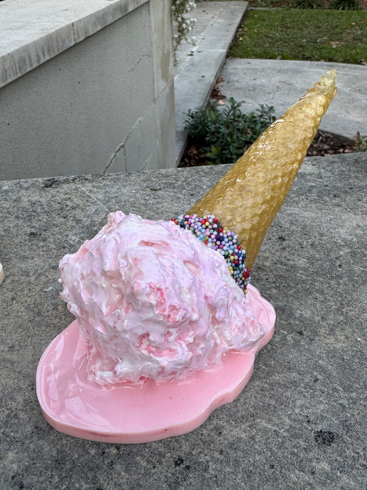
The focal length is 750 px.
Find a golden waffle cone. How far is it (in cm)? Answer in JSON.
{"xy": [268, 170], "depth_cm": 60.2}
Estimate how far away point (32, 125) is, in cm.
83.3
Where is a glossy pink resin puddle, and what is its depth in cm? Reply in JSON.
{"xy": [138, 400], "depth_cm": 52.4}
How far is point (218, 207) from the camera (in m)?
0.588
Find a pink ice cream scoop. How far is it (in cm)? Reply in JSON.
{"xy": [154, 303], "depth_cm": 48.4}
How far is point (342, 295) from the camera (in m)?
0.645
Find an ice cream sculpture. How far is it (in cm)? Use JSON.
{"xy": [173, 301], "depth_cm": 49.1}
